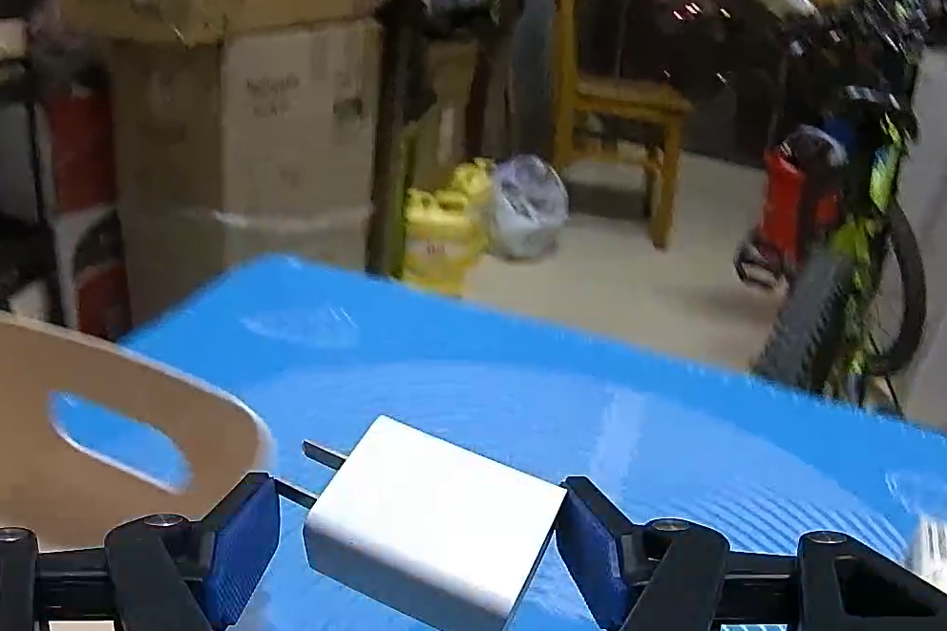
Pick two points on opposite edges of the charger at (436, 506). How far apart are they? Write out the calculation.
True size ≈ 3.2 cm
Endpoints: (392, 607), (462, 448)
Size in the image = √((462 - 392)² + (607 - 448)²) = 174 px
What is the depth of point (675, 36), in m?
2.800
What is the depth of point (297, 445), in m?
0.423
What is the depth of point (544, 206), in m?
1.851
